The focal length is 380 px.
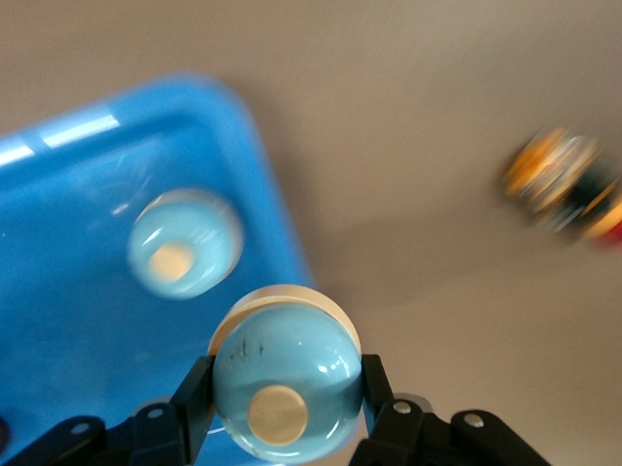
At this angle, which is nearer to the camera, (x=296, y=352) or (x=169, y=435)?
(x=169, y=435)

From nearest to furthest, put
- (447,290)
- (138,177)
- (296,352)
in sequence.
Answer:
(296,352), (138,177), (447,290)

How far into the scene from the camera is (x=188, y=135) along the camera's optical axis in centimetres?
22.1

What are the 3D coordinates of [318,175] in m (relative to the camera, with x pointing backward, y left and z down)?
(-0.235, -0.003, -0.037)

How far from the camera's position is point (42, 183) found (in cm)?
22.6

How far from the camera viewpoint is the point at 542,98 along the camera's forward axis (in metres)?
0.225

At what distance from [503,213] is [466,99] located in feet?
0.254

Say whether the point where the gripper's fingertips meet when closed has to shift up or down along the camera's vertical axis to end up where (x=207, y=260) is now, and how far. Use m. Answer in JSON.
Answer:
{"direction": "up", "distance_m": 0.045}

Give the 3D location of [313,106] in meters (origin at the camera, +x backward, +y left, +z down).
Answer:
(-0.222, 0.000, -0.076)

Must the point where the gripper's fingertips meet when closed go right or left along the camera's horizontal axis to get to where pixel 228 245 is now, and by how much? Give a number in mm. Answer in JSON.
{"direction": "left", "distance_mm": 40}

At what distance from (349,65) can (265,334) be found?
161 millimetres

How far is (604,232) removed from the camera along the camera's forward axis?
22.0cm

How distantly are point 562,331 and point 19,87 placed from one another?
1.283 ft

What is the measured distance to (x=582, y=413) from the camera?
0.303 m

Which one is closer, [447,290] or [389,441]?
[389,441]

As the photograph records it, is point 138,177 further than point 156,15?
Yes

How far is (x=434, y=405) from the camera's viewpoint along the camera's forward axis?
0.296m

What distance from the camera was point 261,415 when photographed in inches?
5.05

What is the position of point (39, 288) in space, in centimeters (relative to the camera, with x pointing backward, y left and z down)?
(-25.0, 18.4, 3.7)

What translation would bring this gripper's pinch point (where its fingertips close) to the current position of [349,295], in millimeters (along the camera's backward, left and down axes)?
(-98, -36, -17)

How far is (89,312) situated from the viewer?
258mm

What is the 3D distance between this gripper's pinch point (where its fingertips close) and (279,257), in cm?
7.2

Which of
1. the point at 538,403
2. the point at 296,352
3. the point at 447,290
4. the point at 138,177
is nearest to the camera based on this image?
the point at 296,352

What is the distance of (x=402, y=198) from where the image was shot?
24.1 centimetres

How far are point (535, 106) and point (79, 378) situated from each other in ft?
1.186

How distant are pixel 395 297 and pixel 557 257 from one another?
4.52 inches

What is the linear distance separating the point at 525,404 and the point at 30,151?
1.243 feet
